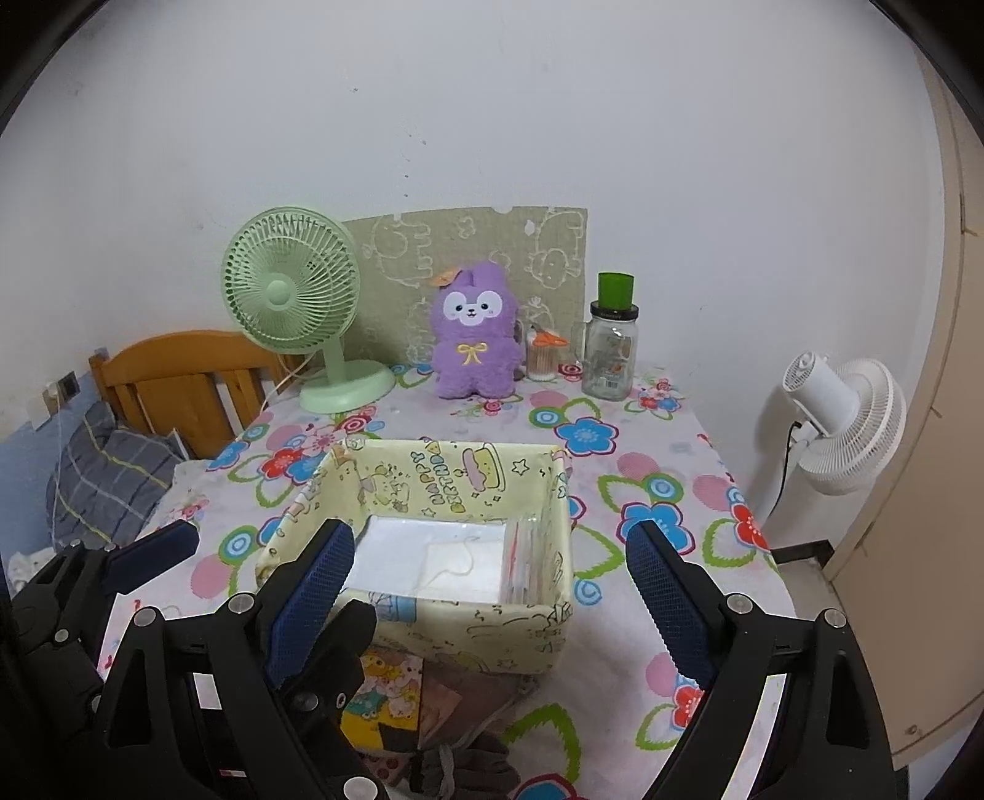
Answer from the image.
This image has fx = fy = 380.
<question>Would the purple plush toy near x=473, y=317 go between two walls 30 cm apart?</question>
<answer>Yes.</answer>
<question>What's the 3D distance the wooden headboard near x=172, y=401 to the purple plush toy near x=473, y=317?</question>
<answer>89.5 cm.</answer>
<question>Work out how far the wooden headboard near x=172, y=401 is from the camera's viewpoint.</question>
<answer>78.4 cm.</answer>
